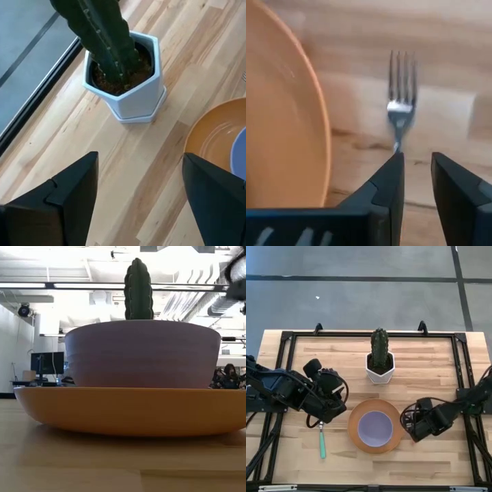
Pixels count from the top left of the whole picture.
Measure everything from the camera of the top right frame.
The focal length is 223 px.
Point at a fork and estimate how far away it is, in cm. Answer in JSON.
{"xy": [400, 92], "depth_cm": 17.2}
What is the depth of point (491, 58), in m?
0.159
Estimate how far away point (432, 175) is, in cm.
10.2
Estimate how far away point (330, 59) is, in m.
0.180
